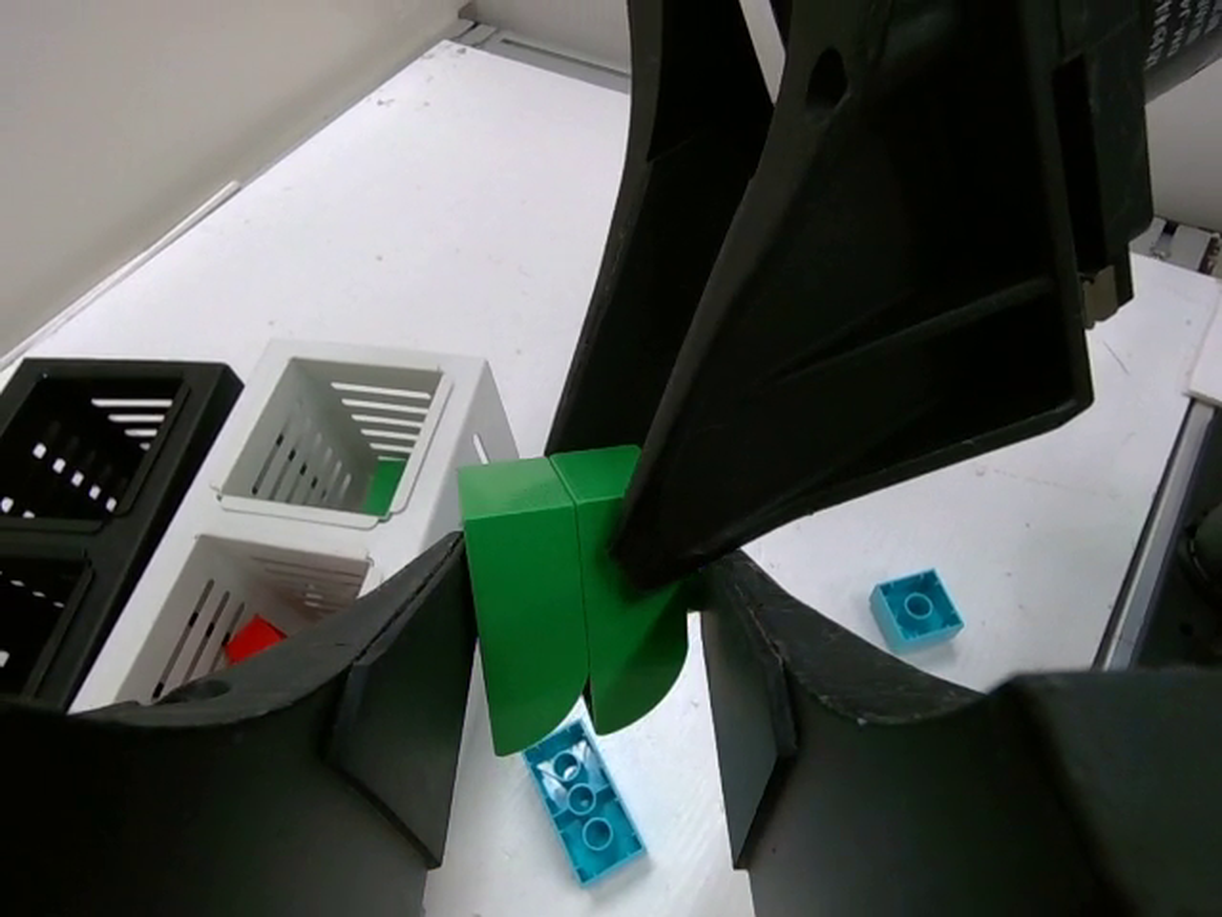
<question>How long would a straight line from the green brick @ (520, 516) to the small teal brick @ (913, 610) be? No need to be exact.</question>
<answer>30 cm</answer>
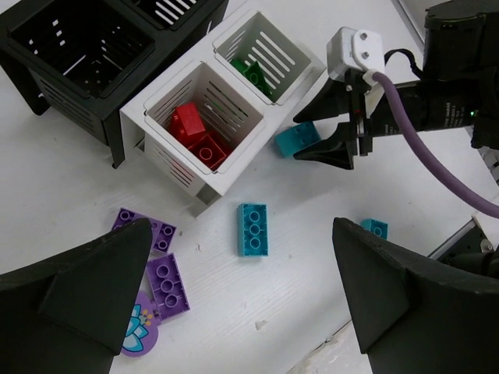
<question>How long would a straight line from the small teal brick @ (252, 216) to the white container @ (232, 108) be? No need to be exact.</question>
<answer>14 cm</answer>
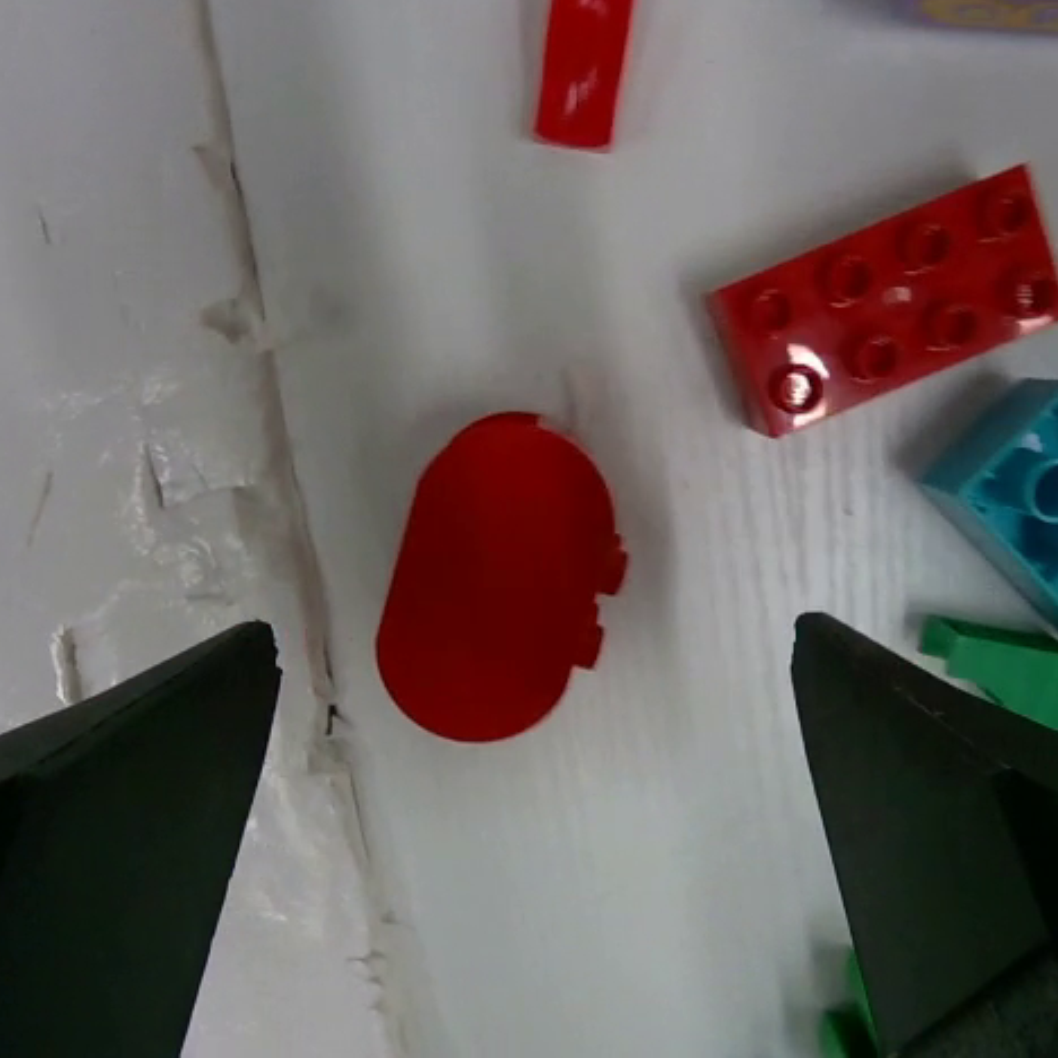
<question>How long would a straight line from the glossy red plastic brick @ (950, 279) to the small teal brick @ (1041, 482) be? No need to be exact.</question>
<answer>5 cm</answer>
